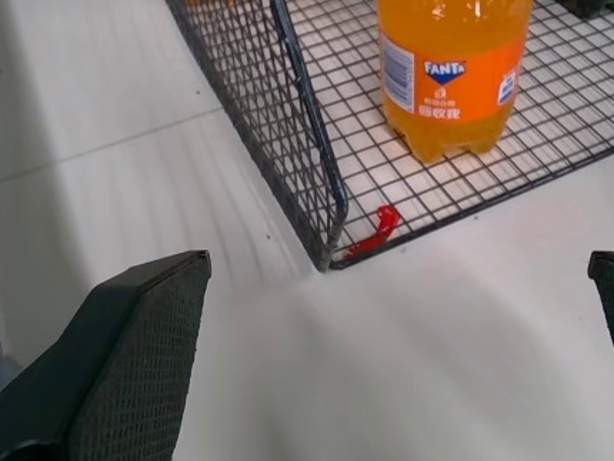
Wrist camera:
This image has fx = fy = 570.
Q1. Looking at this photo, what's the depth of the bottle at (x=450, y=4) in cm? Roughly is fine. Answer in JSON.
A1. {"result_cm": 20}

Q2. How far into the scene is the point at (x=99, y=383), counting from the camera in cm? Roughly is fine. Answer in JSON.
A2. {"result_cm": 6}

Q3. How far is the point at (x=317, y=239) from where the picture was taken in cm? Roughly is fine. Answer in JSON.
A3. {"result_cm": 23}

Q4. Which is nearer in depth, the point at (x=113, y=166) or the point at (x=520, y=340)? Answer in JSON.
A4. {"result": "point at (x=520, y=340)"}

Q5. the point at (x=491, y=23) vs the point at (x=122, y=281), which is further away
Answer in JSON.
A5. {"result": "point at (x=491, y=23)"}

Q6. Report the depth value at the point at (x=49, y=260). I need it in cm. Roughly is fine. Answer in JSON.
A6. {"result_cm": 25}

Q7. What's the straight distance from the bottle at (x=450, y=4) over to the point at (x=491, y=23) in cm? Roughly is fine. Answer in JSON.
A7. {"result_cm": 2}

